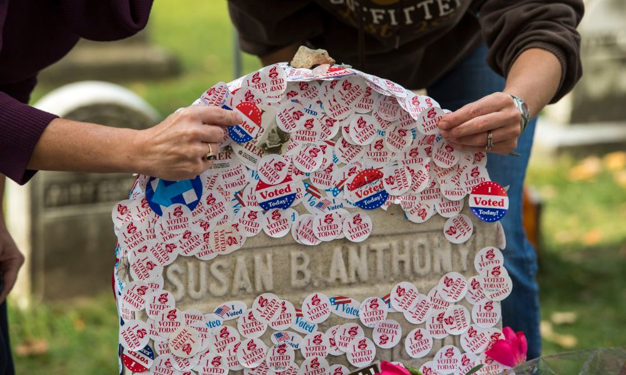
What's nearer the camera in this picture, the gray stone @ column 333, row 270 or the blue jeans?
The gray stone
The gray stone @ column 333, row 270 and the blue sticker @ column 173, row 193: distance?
0.24 m
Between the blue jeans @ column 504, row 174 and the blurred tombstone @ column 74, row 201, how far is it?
1.29 m
